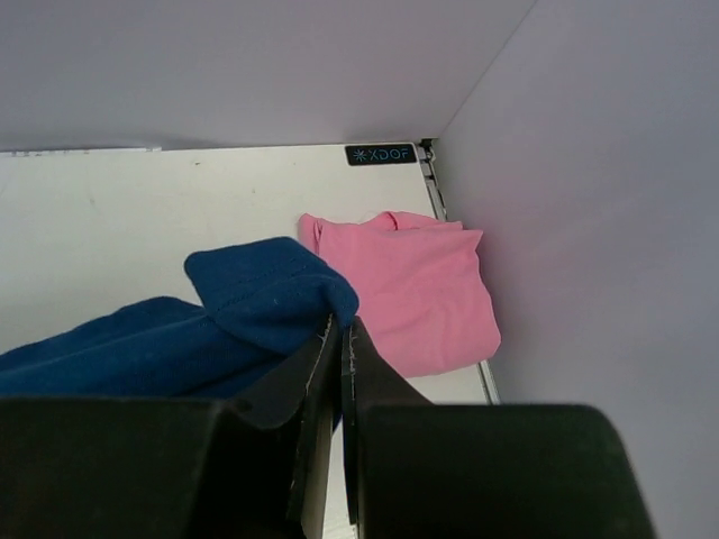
Input: Let me know whether the pink t-shirt seen at (416, 292) is farther from the camera than 20 cm.
Output: yes
Input: Let me know whether the point at (347, 67) is farther from the camera than 100 cm.
Output: no
Input: Let me know whether the point at (237, 25) is farther from the camera than 30 cm.
Output: yes
